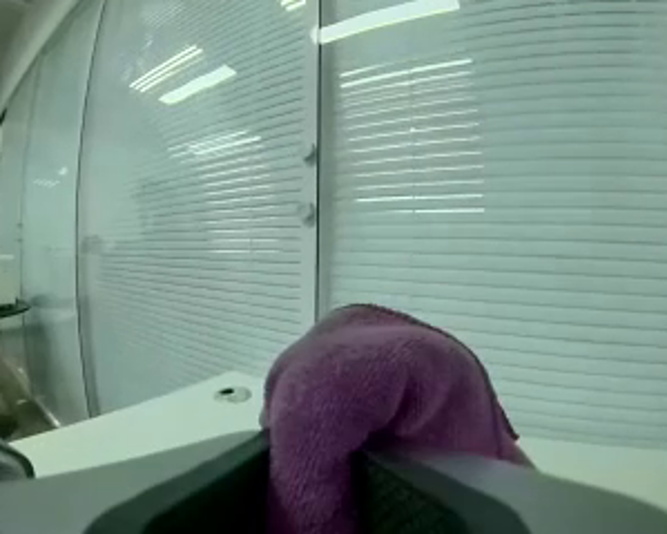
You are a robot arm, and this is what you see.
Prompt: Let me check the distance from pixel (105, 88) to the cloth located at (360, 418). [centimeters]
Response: 143.0 cm

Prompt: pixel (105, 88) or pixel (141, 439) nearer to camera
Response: pixel (141, 439)

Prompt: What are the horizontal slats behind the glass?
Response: Window blinds

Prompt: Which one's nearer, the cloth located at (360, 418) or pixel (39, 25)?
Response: the cloth located at (360, 418)

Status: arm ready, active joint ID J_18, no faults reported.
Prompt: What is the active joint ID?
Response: J_18

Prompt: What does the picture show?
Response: A gripper holds a purple cloth over a white desk, in front of glass panels with closed blinds.

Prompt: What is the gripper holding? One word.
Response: Cloth

